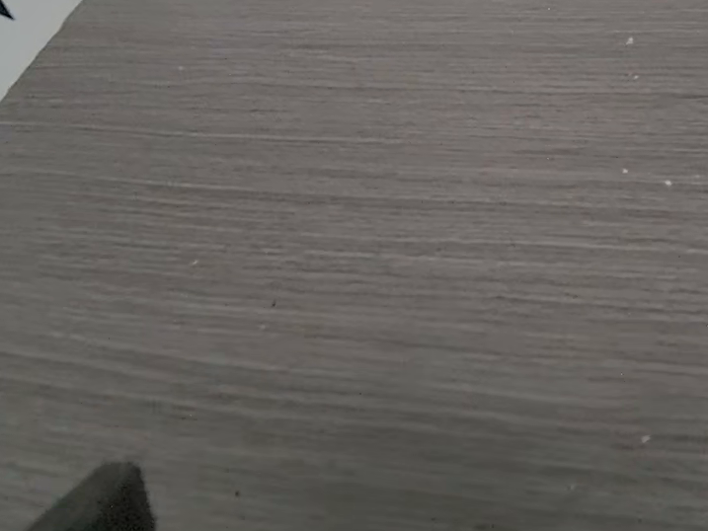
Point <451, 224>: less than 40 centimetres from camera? yes
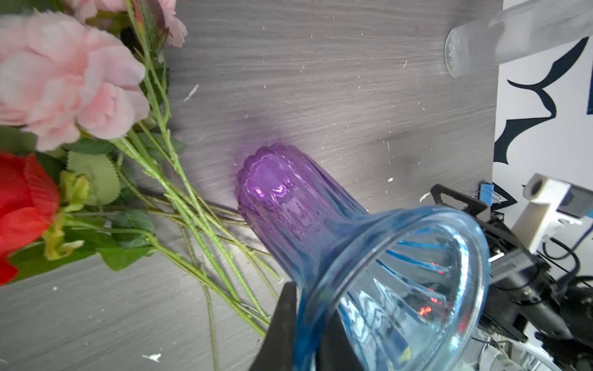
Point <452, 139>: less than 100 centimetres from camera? yes
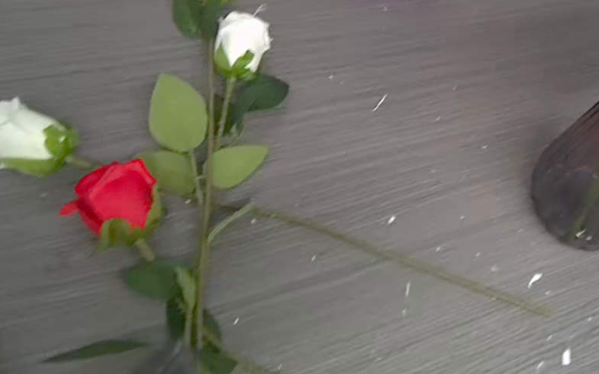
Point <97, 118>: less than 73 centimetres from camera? yes
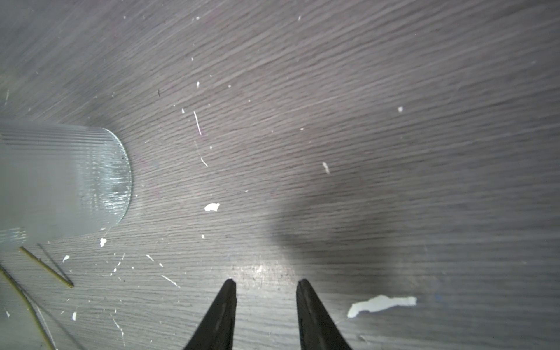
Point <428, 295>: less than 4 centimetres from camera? no
